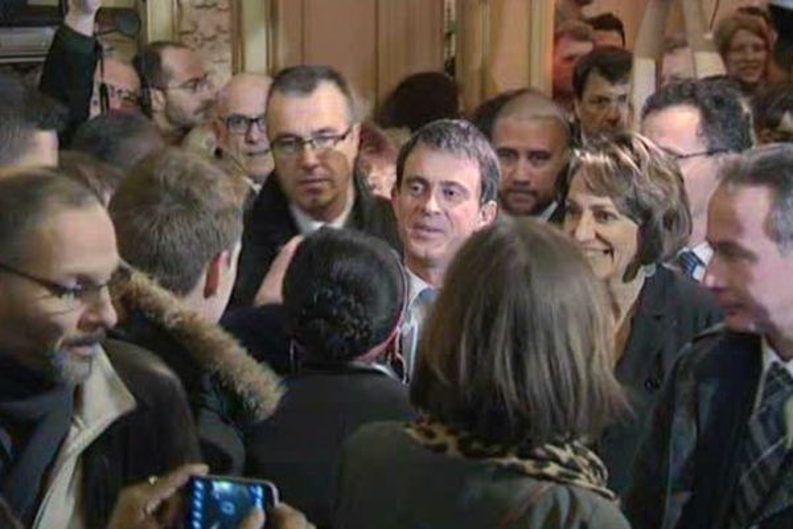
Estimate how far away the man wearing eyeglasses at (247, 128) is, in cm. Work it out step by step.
Opposite edges: (248, 72), (252, 185)
Physical size ≈ 29.9 cm
Size in the image = √((252 − 248)² + (185 − 72)²) = 113 px
Focal length ≈ 1420 px
Distance = focal length × physical size ÷ size in the image = 1420 × 29.9 ÷ 113 = 375.7 cm
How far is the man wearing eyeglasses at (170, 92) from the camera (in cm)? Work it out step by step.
Opposite edges: (152, 42), (179, 144)
Physical size ≈ 33.7 cm
Size in the image = √((179 − 152)² + (144 − 42)²) = 106 px
Distance = focal length × physical size ÷ size in the image = 1420 × 33.7 ÷ 106 = 451.5 cm
